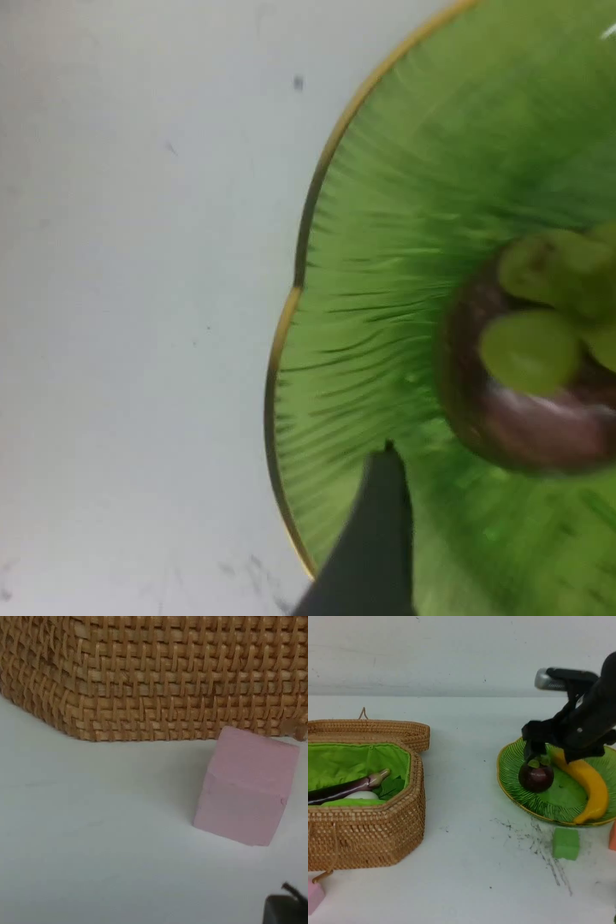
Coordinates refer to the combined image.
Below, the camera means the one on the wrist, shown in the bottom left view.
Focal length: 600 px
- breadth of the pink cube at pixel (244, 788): 3.4 centimeters.
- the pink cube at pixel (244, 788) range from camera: 24.4 centimeters.
